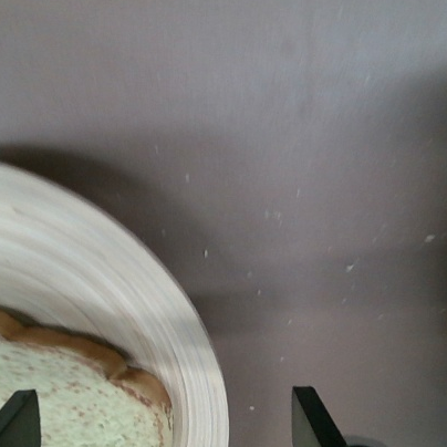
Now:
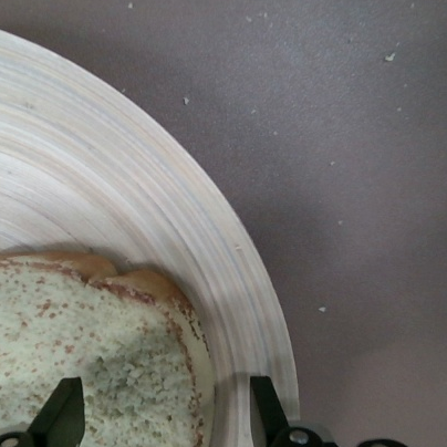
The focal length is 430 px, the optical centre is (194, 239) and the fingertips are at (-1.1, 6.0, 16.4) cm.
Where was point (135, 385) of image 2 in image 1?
out of view
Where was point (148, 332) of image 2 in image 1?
[141, 421]
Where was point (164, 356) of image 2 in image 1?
[146, 438]
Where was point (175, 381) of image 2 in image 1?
out of view
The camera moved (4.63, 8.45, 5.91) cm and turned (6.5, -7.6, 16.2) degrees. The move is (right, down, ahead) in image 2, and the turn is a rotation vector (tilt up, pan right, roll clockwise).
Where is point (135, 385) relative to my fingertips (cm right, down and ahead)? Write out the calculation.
In image 1: out of view, so can't triangulate
Depth by eye ~ 15.1 cm
Right of the camera = (x - centre x) * depth / focal length = (135 - 194) * 15.1 / 430 = -2.1 cm
Down from the camera = (y - centre y) * depth / focal length = (385 - 239) * 15.1 / 430 = 5.1 cm
Offset = (right, down, depth) - fingertips = (-2.1, 5.1, 15.1) - (-1.1, 6.0, 16.4) = (-1.0, -0.9, -1.3) cm
Is that point where the fingertips would close? yes
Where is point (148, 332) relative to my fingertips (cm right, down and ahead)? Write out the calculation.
In image 1: (141, 421)
Lens distortion: small
Without the rotation = (141, 421) rotated by (-6.5, 7.6, -16.2) degrees = (259, 481)
Disparity in y = 481 - 332 = 149 px
Pixels from centre = 481 - 239 = 242 px
Depth = (focal length * move down - pixels from centre * move ahead) / disparity = (430 * 8.45 - 242 * 5.91) / 149 = (3633.5 - 1430.22) / 149 = 2203.28 / 149 = 14.8 cm
Right of the camera = (x - centre x) * depth / focal length = (148 - 194) * 14.8 / 430 = -1.6 cm
Down from the camera = (y - centre y) * depth / focal length = (332 - 239) * 14.8 / 430 = 3.2 cm
Offset = (right, down, depth) - fingertips = (-1.6, 3.2, 14.8) - (-1.1, 6.0, 16.4) = (-0.5, -2.8, -1.6) cm
Is that point where the fingertips would close? no
